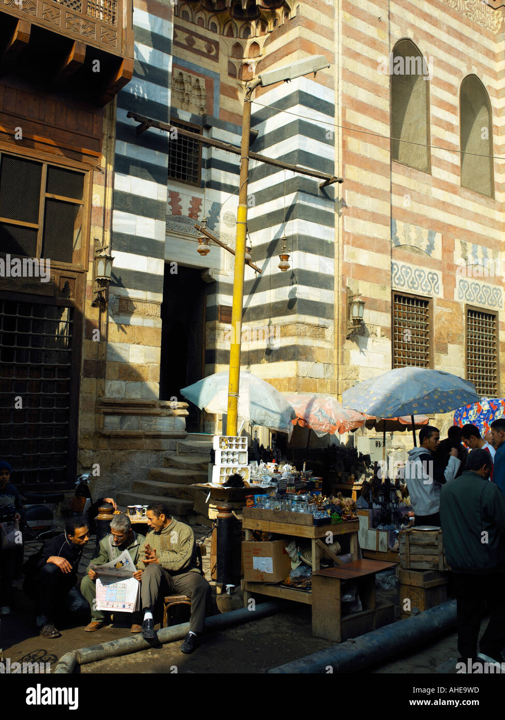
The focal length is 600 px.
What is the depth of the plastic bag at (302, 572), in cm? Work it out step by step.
Opposite edges: (289, 574), (311, 571)
Physical size ≈ 24.0 cm
Size in pixels = √((311 − 289)² + (574 − 571)²) = 22 px
Distance = focal length × physical size / size in pixels = 600 × 24.0 / 22 = 654.5 cm
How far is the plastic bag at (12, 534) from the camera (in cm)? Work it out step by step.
Opposite edges: (12, 520), (12, 547)
Physical size ≈ 28.7 cm
Size in pixels = 547 − 520 = 27 px
Distance = focal length × physical size / size in pixels = 600 × 28.7 / 27 = 637.8 cm
